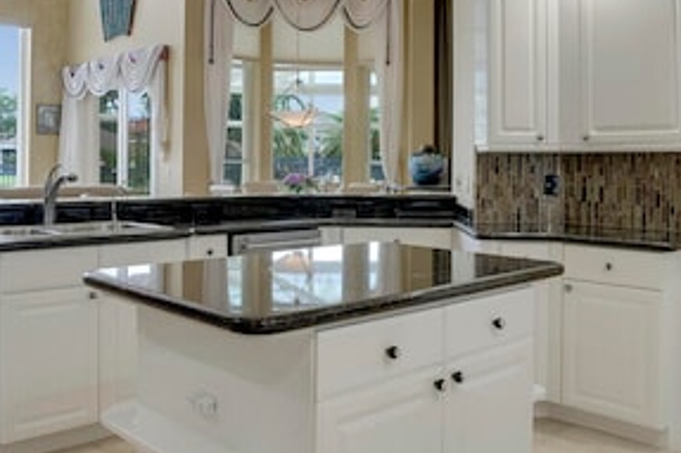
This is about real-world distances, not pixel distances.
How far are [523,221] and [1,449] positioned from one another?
276cm

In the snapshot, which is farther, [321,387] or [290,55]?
[290,55]

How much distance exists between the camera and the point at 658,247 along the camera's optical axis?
3.24m

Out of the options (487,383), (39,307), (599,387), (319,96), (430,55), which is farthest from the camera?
(319,96)

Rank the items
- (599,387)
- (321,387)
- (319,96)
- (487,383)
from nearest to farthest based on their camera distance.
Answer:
(321,387) → (487,383) → (599,387) → (319,96)

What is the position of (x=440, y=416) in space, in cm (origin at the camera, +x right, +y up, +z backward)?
(25, -48, -197)

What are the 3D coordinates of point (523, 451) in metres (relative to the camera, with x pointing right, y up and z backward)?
(0.54, -0.67, -2.32)

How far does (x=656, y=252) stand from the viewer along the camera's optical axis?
327 centimetres

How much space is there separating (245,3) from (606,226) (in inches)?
189

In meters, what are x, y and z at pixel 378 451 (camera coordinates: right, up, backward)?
(0.09, -0.53, -1.81)

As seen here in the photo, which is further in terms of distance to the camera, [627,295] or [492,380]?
[627,295]

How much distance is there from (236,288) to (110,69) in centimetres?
706

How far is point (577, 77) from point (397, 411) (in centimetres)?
240

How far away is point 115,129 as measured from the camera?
8.61 m

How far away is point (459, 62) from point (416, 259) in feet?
7.06

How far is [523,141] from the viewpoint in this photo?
3.76 meters

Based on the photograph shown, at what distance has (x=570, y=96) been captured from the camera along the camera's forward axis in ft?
12.1

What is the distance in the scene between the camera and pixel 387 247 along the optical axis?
8.54 feet

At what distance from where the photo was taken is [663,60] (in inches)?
136

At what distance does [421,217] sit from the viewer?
14.2 ft

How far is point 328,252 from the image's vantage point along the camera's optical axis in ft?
8.30

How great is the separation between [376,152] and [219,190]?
1678 mm
